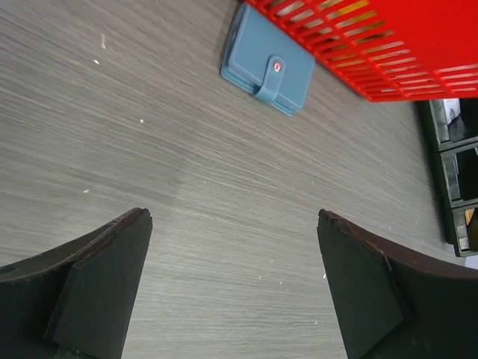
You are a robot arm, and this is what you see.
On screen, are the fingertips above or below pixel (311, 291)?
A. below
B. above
B
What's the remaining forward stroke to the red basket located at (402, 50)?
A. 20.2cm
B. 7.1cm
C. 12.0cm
A
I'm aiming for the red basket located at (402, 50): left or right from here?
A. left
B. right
B
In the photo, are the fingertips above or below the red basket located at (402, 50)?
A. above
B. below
B
